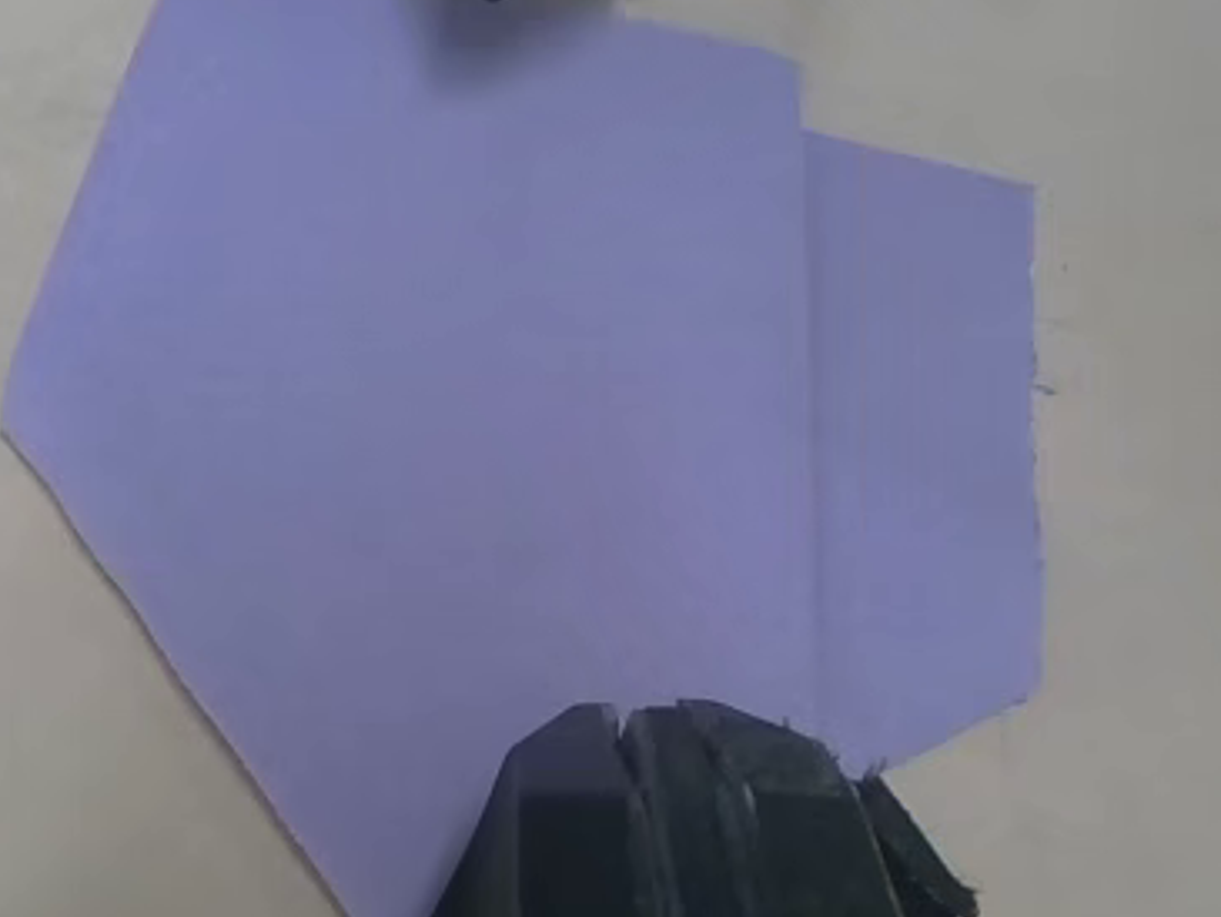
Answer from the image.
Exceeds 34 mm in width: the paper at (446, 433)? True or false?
True
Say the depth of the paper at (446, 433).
~4 in
